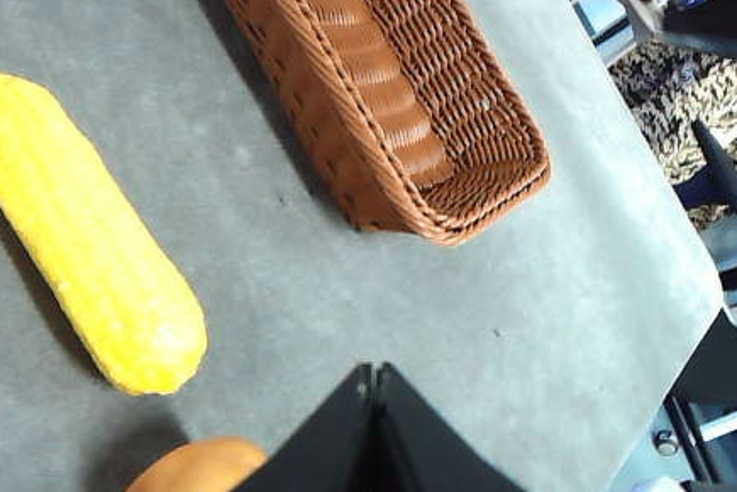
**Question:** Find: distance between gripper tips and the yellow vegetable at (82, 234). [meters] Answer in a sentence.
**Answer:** Distance from the claw tips to the yellow vegetable at (82, 234) is estimated at 0.171m.

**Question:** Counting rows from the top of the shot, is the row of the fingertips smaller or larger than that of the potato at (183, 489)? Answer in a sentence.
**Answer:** The row number is smaller for the fingertips.

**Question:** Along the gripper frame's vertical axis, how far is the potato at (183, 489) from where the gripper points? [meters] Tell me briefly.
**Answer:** Move 0.087m down.

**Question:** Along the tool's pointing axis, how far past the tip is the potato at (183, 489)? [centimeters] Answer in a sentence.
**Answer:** Moving straight along its axis, the tool tip reaches the level of the potato at (183, 489) after 8.3cm.

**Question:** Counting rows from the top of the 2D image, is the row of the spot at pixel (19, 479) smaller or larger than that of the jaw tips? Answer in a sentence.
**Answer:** The row number is larger for the spot at pixel (19, 479).

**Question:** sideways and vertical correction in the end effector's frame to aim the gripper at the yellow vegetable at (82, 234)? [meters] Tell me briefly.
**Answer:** Go 0.101m left and 0.023m down.

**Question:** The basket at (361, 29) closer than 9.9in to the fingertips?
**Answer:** No

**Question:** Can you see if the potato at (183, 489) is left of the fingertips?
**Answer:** Yes

